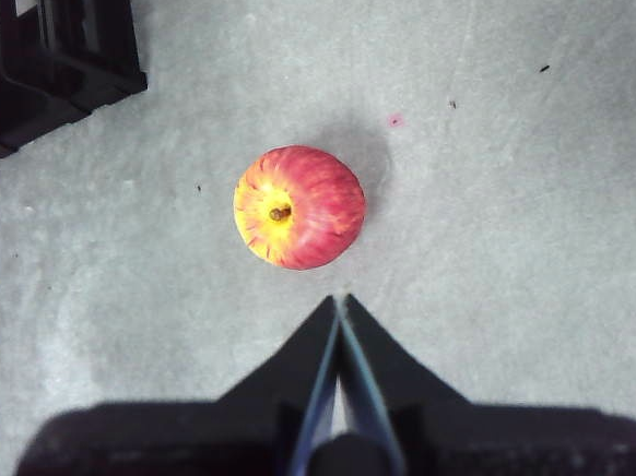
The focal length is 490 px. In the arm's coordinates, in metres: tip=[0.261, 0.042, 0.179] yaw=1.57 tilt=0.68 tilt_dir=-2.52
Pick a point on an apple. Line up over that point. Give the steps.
Apple: pixel (302, 206)
Going straight down, the gripper lands at: (465, 303)
Error right in the picture ≈ -0.073 m
Error up in the picture ≈ 0.050 m
Picture right, in the arm's axes = (cos(yaw), sin(yaw)) = (cos(1.57), sin(1.57)) = (0.001, 1.000)
Picture up, in the arm's axes = (-sin(yaw), cos(yaw)) = (-1.000, 0.001)
Move = error right · picture right + error up · picture up = -0.073 · (0.001, 1.000) + 0.050 · (-1.000, 0.001) = (-0.050, -0.073) m
Target = tip + move = (0.261, 0.042) + (-0.050, -0.073) = (0.211, -0.031) m
Distance to move = √((-0.050)² + (-0.073)²) = 0.088 m
Lined up to begin with (within 0.02 m)? 0.088 ≥ 0.02, so no
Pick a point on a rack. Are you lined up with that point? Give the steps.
Rack: pixel (54, 40)
Going straight down, the gripper lands at: (465, 303)
Error right in the picture ≈ -0.256 m
Error up in the picture ≈ 0.175 m
Picture right, in the arm's axes = (cos(yaw), sin(yaw)) = (cos(1.57), sin(1.57)) = (0.001, 1.000)
Picture up, in the arm's axes = (-sin(yaw), cos(yaw)) = (-1.000, 0.001)
Move = error right · picture right + error up · picture up = -0.256 · (0.001, 1.000) + 0.175 · (-1.000, 0.001) = (-0.175, -0.256) m
Target = tip + move = (0.261, 0.042) + (-0.175, -0.256) = (0.086, -0.214) m
Distance to move = √((-0.175)² + (-0.256)²) = 0.310 m
Lined up (within 0.02 m)? 0.310 ≥ 0.02, so no
